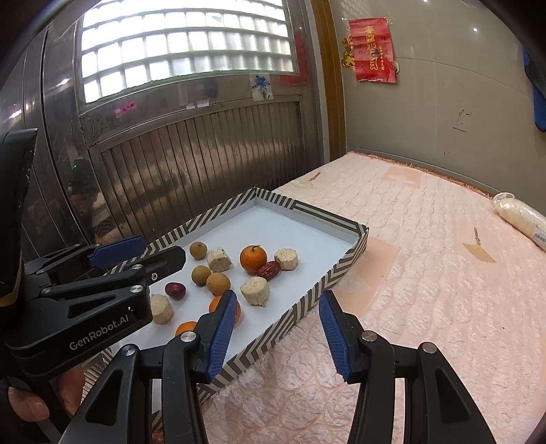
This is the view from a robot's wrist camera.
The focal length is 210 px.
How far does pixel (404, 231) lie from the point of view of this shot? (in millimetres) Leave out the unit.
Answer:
286
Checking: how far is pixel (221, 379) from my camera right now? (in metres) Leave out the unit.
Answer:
0.139
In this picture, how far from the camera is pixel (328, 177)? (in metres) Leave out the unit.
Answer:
0.475
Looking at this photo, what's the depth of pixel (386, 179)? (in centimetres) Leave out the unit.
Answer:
44.5
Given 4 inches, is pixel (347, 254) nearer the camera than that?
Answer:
no
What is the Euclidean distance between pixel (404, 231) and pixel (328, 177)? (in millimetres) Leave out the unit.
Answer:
246
